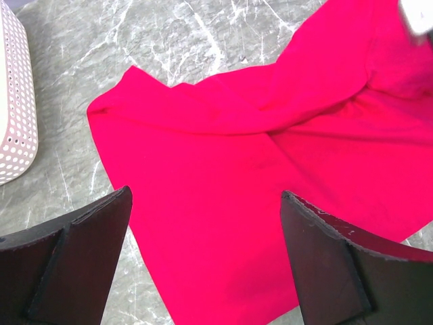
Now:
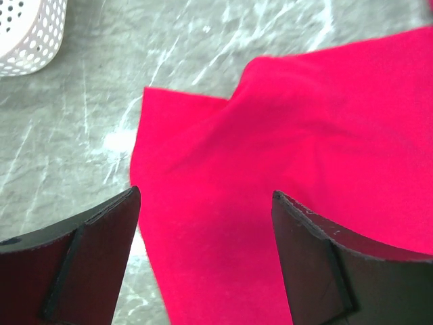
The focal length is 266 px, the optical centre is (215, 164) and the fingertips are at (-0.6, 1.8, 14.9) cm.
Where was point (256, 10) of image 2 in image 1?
[164, 69]
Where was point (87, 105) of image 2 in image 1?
[65, 180]
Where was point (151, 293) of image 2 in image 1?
[152, 314]
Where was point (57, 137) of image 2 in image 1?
[50, 212]
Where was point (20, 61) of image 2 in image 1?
[9, 165]
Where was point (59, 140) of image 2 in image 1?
[52, 213]
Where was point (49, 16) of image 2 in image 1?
[20, 121]
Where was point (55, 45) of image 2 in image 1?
[33, 147]
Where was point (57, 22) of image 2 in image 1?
[29, 125]
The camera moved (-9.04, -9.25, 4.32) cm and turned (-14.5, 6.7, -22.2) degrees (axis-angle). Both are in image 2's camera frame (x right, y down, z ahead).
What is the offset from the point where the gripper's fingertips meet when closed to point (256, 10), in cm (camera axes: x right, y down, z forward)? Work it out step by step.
Same point in image 1: (164, 69)
Lens distortion: small
Corrected for the turn = (164, 69) rotated by (14.5, -6.7, 22.2) degrees = (183, -40)
Shift in x = 183 - 256 = -73 px
Pixels from centre = 183 - 215 = -32 px
Depth = (focal length * move right - pixels from centre * move ahead) / shift = (266 * (-9.04) - (-32) * 4.32) / (-73) = (-2404.64 - (-138.24)) / (-73) = -2266.4 / (-73) = 31.0 cm
Right of the camera ≈ 4.9 cm
Down from the camera ≈ -18.1 cm
From the fingertips = (right, down, depth) - fingertips = (4.9, -18.1, 31.0) - (-0.6, 1.8, 14.9) = (5.5, -19.9, 16.1) cm
Would the fingertips close on that exact spot? no
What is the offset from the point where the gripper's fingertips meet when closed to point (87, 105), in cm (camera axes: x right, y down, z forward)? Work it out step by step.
Same point in image 1: (65, 180)
Lens distortion: small
Corrected for the turn = (65, 180) rotated by (14.5, -6.7, 22.2) degrees = (33, 39)
Shift in y = 39 - 105 = -66 px
Pixels from centre = 39 - 164 = -125 px
Depth = (focal length * move down - pixels from centre * move ahead) / shift = (266 * (-9.25) - (-125) * 4.32) / (-66) = (-2460.5 - (-540)) / (-66) = -1920.5 / (-66) = 29.1 cm
Right of the camera = (x - centre x) * depth / focal length = (87 - 215) * 29.1 / 266 = -14.0 cm
Down from the camera = (y - centre y) * depth / focal length = (105 - 164) * 29.1 / 266 = -6.5 cm
From the fingertips = (right, down, depth) - fingertips = (-14.0, -6.5, 29.1) - (-0.6, 1.8, 14.9) = (-13.4, -8.3, 14.2) cm
Would the fingertips close on that exact spot? no
